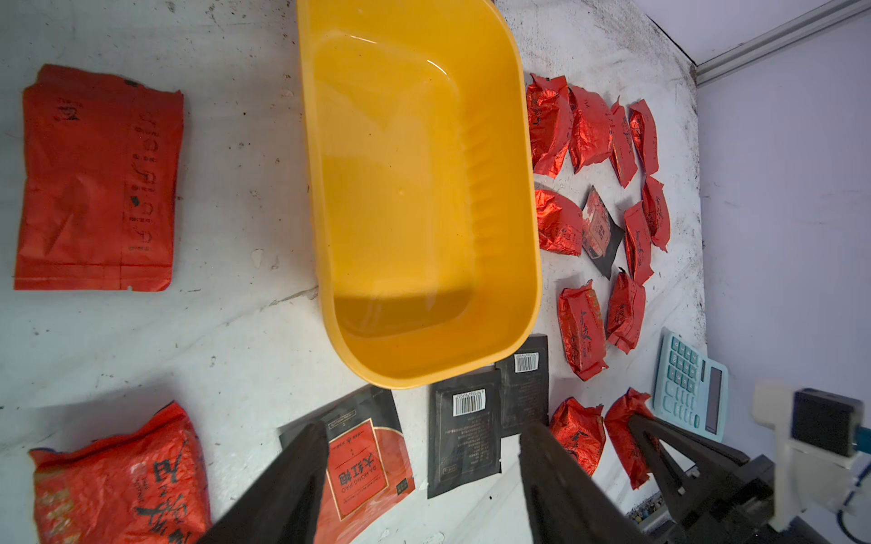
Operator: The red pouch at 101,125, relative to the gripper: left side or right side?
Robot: left
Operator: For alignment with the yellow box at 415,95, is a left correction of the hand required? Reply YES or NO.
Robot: YES
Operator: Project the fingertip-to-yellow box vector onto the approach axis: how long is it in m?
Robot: 0.230 m
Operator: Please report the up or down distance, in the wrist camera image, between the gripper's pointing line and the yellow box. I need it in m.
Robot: 0.093 m up
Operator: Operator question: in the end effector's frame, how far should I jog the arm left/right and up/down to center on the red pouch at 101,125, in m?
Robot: 0.158 m left / 0.079 m up
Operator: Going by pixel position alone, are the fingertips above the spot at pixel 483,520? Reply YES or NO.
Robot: YES
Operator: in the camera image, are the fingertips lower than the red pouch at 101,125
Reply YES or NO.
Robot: YES
